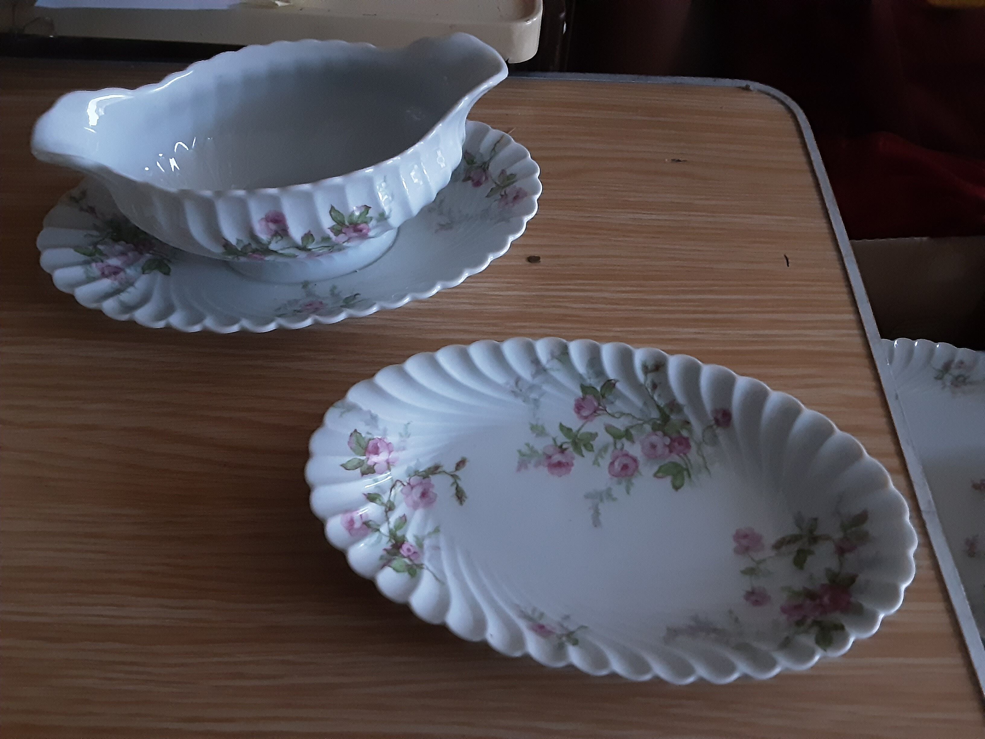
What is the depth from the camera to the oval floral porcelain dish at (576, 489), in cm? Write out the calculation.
Edge pixels: (309, 456), (913, 564)
True size parallel to the image plane: about 23.6 cm
Apparent size = sqrt((913 - 309)^2 + (564 - 456)^2) = 614 px
Focal length: about 800 px
Depth = focal length * true size / apparent size = 800 * 23.6 / 614 = 30.7 cm
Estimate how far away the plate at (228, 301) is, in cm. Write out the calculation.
Edge pixels: (39, 265), (539, 194)
True size parallel to the image plane: about 24.5 cm
Apparent size = sqrt((539 - 39)^2 + (265 - 194)^2) = 505 px
Depth = focal length * true size / apparent size = 800 * 24.5 / 505 = 38.8 cm
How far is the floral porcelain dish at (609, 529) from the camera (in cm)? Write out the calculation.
Edge pixels: (305, 464), (912, 568)
True size parallel to the image plane: about 23.1 cm
Apparent size = sqrt((912 - 305)^2 + (568 - 464)^2) = 616 px
Depth = focal length * true size / apparent size = 800 * 23.1 / 616 = 30.0 cm
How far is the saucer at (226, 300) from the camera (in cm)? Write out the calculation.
Edge pixels: (41, 268), (540, 190)
True size parallel to the image plane: about 24.5 cm
Apparent size = sqrt((540 - 41)^2 + (268 - 190)^2) = 505 px
Depth = focal length * true size / apparent size = 800 * 24.5 / 505 = 38.8 cm
